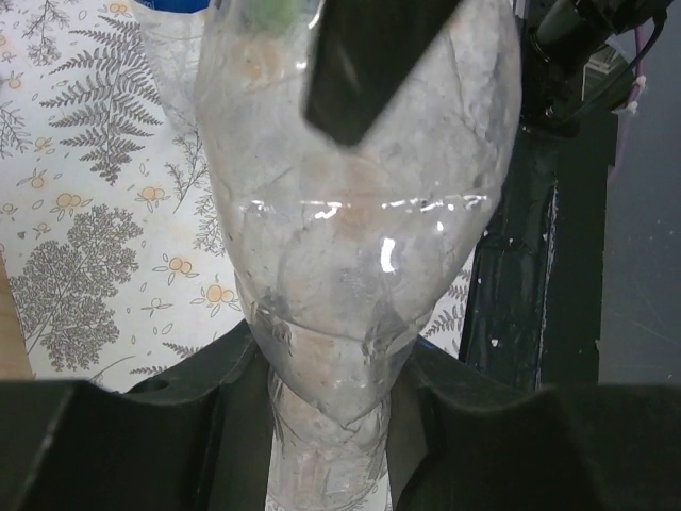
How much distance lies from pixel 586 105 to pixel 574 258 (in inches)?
6.47

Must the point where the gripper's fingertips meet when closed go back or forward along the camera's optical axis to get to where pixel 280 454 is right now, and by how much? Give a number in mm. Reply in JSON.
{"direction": "back", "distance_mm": 26}

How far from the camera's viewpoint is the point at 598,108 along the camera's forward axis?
43.0 centimetres

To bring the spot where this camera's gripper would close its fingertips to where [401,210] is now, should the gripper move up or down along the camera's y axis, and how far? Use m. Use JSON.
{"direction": "up", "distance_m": 0.026}

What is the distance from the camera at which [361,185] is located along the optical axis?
0.064 m

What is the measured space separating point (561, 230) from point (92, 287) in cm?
39.6

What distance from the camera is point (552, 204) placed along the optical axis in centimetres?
38.7

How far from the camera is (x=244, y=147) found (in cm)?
6.5

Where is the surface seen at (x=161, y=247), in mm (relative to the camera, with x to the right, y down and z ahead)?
(-128, -9, 313)

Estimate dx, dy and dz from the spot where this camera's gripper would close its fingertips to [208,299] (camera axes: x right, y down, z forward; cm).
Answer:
(-9.1, 1.2, 16.0)

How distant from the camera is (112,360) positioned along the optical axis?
28.7cm

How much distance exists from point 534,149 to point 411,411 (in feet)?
1.293

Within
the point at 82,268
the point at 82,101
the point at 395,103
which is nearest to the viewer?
the point at 395,103

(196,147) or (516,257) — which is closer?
(196,147)

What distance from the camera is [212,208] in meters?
0.328

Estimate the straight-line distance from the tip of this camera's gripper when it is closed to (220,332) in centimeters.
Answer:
17.8

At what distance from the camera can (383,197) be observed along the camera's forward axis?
0.065m

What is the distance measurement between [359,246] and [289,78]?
0.090ft

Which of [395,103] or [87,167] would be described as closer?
[395,103]

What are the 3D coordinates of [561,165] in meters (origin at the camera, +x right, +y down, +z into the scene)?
(0.223, -0.091, 0.403)

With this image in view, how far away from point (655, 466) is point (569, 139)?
1.508 feet

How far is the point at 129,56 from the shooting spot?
0.350m

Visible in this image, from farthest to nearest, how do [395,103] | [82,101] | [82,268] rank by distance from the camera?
[82,101] → [82,268] → [395,103]

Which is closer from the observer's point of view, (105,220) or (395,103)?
(395,103)

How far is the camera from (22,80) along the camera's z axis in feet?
1.075

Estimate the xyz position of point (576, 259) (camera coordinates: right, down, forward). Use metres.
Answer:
(0.222, 0.000, 0.377)
